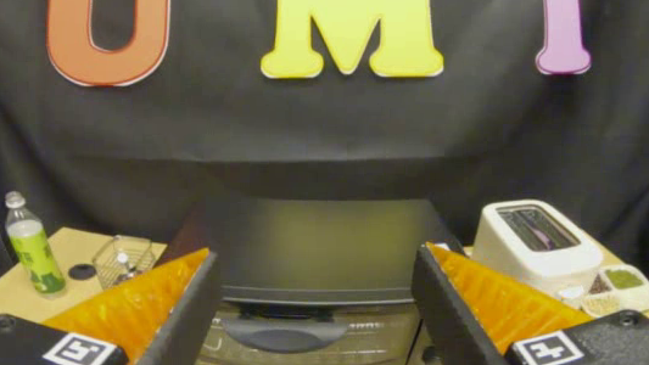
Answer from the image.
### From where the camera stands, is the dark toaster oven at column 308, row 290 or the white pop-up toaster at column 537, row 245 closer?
dark toaster oven

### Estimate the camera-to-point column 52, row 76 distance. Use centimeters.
62.4

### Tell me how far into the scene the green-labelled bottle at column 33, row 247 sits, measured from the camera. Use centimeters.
46.1

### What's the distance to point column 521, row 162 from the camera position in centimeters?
78.4

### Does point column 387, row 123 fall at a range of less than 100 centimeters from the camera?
Yep.

